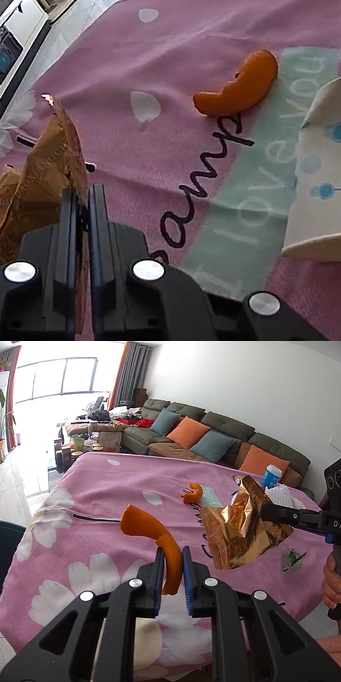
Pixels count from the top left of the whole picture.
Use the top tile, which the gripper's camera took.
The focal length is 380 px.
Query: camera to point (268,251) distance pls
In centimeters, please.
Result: Somewhere near 16.3 centimeters.
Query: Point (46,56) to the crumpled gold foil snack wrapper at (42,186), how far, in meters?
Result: roughly 2.414 meters
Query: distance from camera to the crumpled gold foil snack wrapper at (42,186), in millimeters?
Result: Somewhere near 133 millimeters.
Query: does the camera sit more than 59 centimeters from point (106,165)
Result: no
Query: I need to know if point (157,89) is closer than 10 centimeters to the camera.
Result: no
